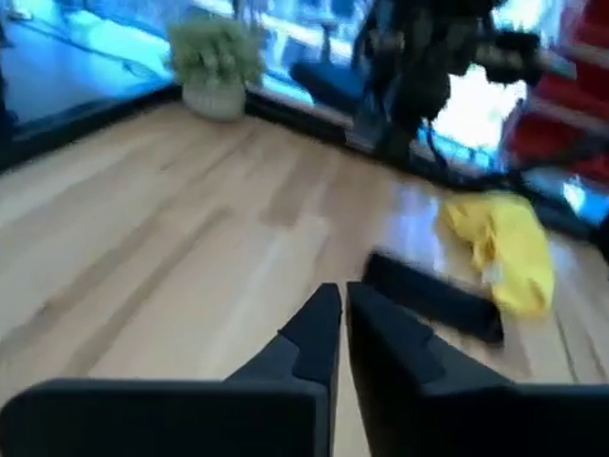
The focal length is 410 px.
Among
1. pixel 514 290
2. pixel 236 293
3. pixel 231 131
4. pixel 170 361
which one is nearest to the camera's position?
pixel 170 361

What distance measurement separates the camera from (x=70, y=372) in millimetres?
260

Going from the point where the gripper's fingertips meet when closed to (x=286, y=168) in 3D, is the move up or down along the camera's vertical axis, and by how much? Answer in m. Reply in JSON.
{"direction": "up", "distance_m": 0.104}

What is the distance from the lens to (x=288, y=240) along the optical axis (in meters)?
0.446

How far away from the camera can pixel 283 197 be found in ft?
1.687

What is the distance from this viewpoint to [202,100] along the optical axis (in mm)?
601

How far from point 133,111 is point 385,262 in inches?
16.22

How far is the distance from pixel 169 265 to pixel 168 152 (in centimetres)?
21.3

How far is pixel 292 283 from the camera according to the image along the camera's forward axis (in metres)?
0.395

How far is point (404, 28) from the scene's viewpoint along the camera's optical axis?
466mm

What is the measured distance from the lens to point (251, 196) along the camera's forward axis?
49.4 cm

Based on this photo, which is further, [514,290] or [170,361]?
[514,290]

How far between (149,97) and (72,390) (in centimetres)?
65.0

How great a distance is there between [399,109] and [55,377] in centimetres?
55.1

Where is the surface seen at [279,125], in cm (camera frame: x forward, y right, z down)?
(69.8, -4.3, -17.5)

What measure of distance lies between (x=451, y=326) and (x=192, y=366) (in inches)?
9.99

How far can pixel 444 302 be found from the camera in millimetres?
433

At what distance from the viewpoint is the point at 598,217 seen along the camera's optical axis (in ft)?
2.249

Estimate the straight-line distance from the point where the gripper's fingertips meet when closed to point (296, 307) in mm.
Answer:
266

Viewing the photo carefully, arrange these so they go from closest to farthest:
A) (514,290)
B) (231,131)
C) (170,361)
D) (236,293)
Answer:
(170,361) → (236,293) → (514,290) → (231,131)

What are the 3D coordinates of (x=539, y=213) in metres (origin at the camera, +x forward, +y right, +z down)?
(0.686, 0.392, -0.024)

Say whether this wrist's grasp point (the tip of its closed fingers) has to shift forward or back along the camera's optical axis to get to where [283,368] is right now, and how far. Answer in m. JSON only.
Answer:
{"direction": "back", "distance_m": 0.048}

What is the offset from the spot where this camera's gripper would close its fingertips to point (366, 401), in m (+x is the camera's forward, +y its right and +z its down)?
(-0.030, 0.003, 0.013)

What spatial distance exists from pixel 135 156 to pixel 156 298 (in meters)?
0.234

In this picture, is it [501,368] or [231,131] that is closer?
[501,368]

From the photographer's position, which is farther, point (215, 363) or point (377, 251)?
point (377, 251)

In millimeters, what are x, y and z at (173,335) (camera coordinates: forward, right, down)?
(307, -99, 81)
